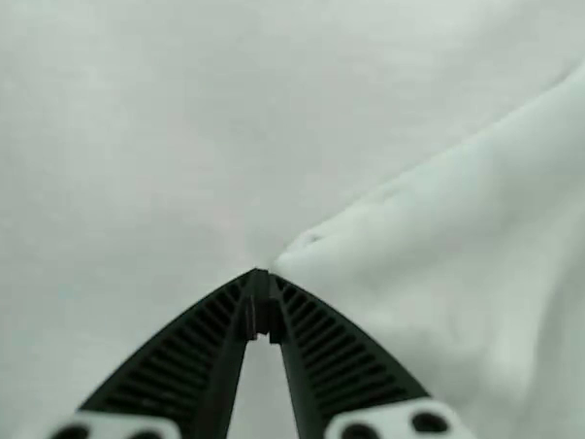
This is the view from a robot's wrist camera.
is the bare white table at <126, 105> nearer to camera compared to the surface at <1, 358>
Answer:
yes
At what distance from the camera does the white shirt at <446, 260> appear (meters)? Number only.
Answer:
0.155
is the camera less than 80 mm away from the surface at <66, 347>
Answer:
no
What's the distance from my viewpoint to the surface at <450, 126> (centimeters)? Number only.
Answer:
14.7
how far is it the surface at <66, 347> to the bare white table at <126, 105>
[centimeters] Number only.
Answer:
9.5
